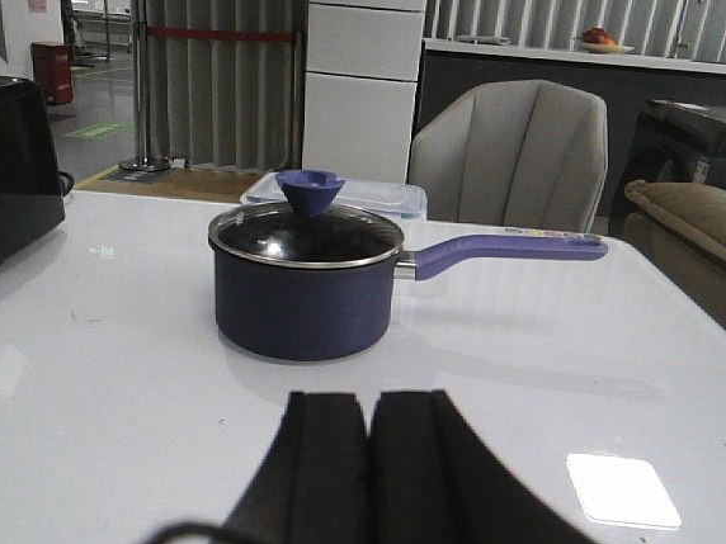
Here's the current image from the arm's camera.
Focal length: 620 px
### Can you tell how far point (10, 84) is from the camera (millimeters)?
642 millimeters, roughly.

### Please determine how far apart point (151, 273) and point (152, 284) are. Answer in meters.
I'd say 0.032 meters.

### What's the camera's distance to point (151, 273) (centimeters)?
I'd estimate 67.3 centimeters.

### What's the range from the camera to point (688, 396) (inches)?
Depth: 20.9 inches.

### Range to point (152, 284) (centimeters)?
I'd say 64.5 centimeters.

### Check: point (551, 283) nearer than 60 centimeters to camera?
no

